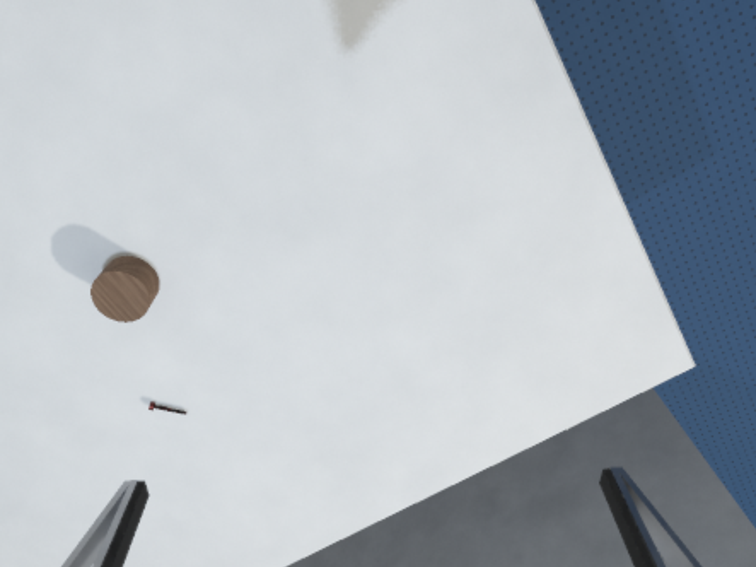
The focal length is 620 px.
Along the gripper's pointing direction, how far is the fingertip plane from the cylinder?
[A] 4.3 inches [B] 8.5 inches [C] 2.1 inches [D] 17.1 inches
[B] 8.5 inches
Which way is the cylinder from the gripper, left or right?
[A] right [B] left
[B] left
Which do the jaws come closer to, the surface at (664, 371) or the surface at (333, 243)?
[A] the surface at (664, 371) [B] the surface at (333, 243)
[B] the surface at (333, 243)
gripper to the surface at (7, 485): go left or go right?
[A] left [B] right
[A] left
